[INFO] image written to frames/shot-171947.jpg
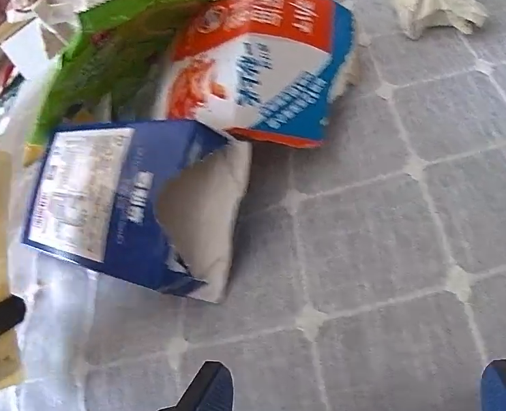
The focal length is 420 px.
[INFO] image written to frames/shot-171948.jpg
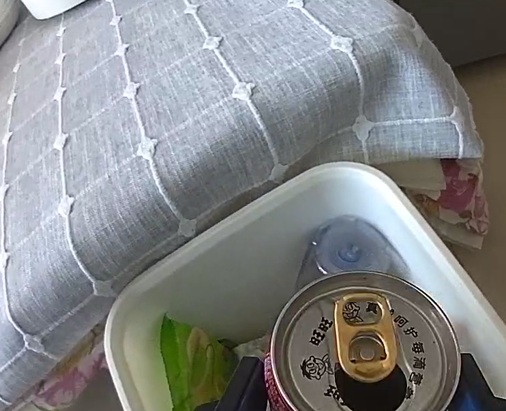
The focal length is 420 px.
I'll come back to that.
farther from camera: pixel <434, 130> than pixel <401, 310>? Yes
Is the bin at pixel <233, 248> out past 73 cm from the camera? No
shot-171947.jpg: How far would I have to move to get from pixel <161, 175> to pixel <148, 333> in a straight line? Approximately 8.6 cm.
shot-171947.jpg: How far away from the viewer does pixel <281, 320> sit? 19.5 cm, roughly.
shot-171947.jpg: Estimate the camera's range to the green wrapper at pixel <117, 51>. Maybe 29.2 cm.
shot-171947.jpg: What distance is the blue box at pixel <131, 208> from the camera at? The camera is 22.5 cm from the blue box at pixel <131, 208>.
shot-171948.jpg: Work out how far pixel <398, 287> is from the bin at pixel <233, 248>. About 19.6 cm.
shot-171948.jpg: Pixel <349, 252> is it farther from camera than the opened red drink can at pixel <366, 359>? Yes
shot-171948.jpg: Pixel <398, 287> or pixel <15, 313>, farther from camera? Pixel <15, 313> is deeper.
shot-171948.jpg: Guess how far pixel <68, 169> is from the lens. 29.6 cm.
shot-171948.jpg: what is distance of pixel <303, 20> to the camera That's 28.9 cm.
